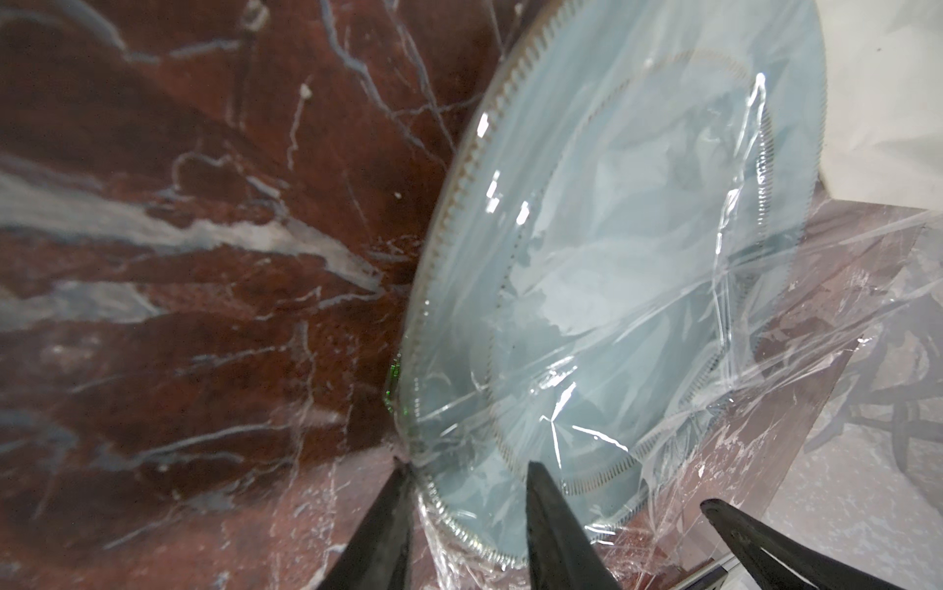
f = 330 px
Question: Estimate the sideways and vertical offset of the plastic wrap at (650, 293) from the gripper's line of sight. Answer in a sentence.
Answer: To aim the arm at the plastic wrap at (650, 293), jog it 0.07 m to the right and 0.03 m up.

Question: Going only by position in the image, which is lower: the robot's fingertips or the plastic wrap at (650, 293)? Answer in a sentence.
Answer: The robot's fingertips are lower in the image.

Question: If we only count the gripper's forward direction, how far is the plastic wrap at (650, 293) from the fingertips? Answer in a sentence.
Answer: The forward offset of the plastic wrap at (650, 293) from the gripper's fingertips along the tool axis is 0.05 m.

